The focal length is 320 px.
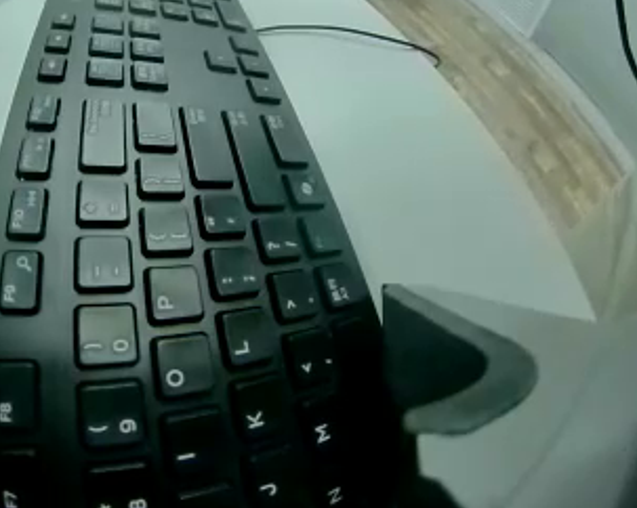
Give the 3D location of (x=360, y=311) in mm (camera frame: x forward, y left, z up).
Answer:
(123, -15, -20)

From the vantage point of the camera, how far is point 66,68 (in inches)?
3.08

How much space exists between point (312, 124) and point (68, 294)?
0.139 m

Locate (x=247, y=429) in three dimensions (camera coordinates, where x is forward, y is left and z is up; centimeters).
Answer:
(8.6, 1.6, -4.8)

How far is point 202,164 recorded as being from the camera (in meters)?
0.101

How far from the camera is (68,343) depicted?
0.217 feet

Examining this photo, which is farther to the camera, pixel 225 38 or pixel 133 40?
pixel 225 38

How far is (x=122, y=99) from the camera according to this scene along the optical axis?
3.53 inches

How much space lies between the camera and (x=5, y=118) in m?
0.116

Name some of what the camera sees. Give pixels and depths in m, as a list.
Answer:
- keyboard (160, 221): 0.090 m

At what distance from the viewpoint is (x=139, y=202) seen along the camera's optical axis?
8.8cm

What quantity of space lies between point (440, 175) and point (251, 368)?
0.132 meters

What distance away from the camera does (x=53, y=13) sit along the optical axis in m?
0.076

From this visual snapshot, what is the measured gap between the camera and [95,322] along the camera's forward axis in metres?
0.072

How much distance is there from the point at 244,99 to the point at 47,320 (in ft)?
0.358

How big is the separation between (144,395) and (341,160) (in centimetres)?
13.0

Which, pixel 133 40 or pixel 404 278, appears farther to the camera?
pixel 404 278

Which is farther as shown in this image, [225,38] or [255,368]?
[225,38]
